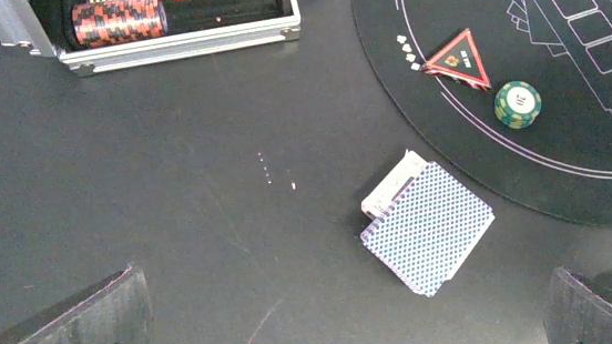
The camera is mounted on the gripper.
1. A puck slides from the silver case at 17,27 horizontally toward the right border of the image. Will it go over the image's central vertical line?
yes
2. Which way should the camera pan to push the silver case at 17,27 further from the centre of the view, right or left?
right
